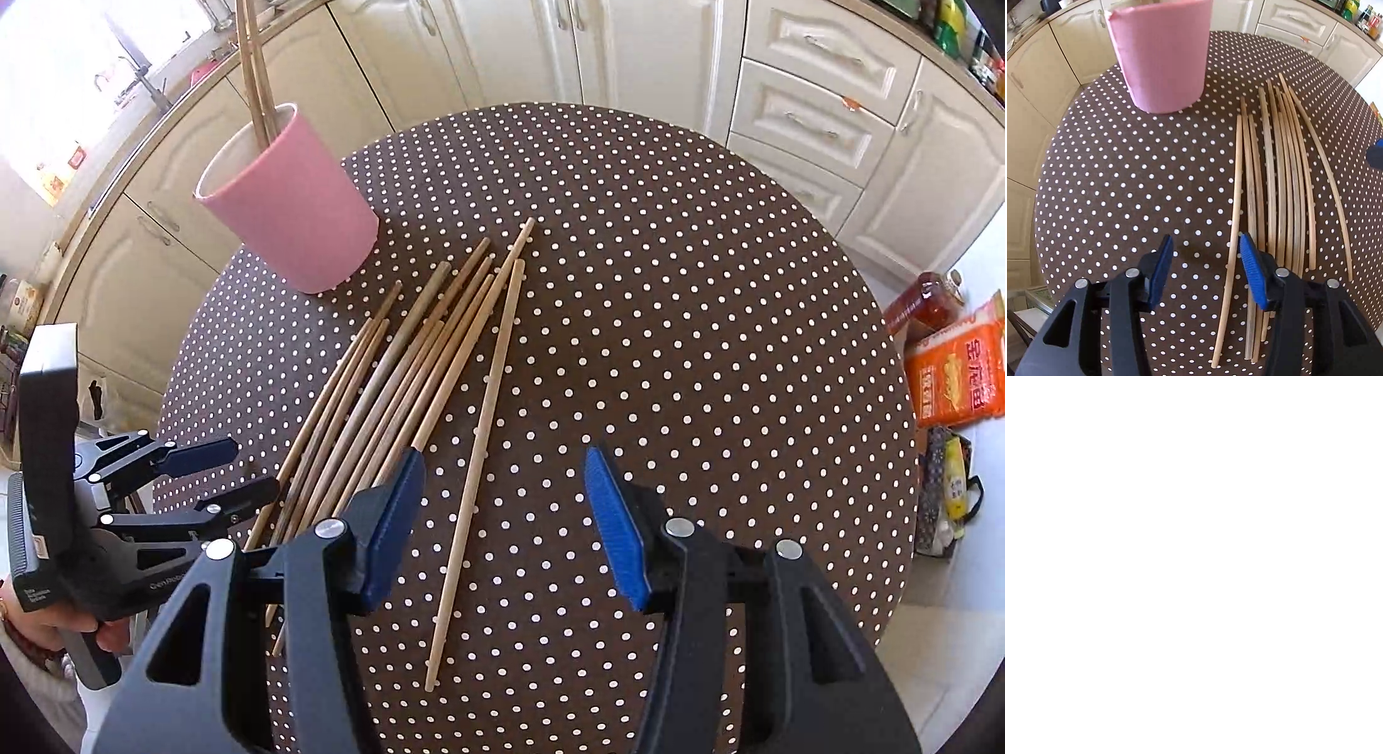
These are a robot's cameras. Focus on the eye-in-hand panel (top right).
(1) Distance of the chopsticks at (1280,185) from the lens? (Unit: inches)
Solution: 5.8 in
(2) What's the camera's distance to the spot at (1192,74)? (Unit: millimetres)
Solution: 137 mm
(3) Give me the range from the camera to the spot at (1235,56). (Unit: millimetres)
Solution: 197 mm
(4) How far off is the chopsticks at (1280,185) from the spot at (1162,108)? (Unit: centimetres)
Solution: 13.2 cm
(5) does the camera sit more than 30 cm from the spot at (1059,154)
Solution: no
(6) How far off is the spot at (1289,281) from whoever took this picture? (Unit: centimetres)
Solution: 6.3 cm
